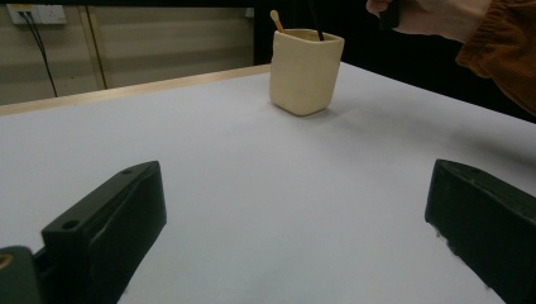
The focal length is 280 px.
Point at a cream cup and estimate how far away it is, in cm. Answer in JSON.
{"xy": [304, 71], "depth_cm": 37.5}
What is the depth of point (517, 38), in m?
0.308
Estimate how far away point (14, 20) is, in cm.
104.8
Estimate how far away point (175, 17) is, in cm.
148.1
